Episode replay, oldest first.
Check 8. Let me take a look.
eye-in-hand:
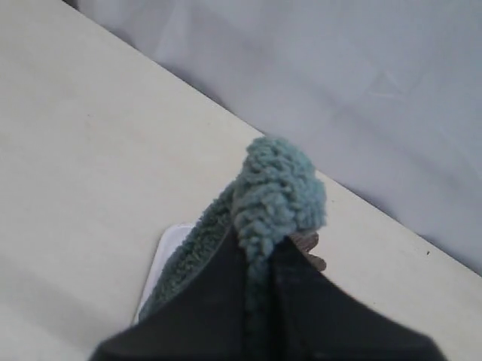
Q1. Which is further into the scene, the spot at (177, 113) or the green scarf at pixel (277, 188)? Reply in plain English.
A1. Seen from the camera, of the spot at (177, 113) and the green scarf at pixel (277, 188) the further one is the spot at (177, 113).

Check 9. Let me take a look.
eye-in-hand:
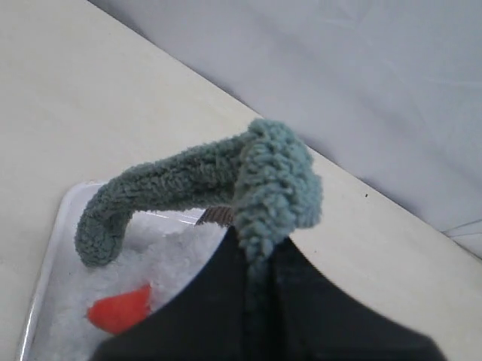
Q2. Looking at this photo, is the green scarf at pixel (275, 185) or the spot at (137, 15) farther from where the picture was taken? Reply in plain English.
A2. Seen from the camera, of the green scarf at pixel (275, 185) and the spot at (137, 15) the further one is the spot at (137, 15).

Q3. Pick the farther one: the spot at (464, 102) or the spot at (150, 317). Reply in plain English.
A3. Given the spot at (464, 102) and the spot at (150, 317), the farther one from the lens is the spot at (464, 102).

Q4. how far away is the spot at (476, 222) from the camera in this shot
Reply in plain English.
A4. The spot at (476, 222) has a depth from the camera of 25.7 in.

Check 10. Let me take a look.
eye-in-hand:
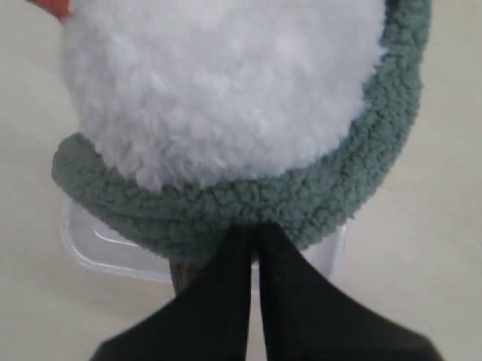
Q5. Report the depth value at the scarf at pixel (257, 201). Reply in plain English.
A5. In camera coordinates, the scarf at pixel (257, 201) has a depth of 4.5 in.

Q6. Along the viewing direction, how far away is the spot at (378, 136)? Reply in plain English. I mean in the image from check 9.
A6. Judging by eye, the spot at (378, 136) is 21.5 in from the camera.

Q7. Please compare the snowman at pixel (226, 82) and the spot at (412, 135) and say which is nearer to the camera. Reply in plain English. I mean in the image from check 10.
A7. Of the snowman at pixel (226, 82) and the spot at (412, 135), the shallower in depth is the snowman at pixel (226, 82).

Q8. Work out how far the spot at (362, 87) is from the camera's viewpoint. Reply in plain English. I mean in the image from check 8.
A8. The camera sees the spot at (362, 87) at a depth of 19.6 in.

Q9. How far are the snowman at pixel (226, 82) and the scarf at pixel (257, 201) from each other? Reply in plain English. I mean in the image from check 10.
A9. The vector from the snowman at pixel (226, 82) to the scarf at pixel (257, 201) has a length of 1.5 in.

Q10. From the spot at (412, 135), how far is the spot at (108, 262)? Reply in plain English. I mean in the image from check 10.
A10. Straight-line distance, the spot at (412, 135) to the spot at (108, 262): 9.7 in.

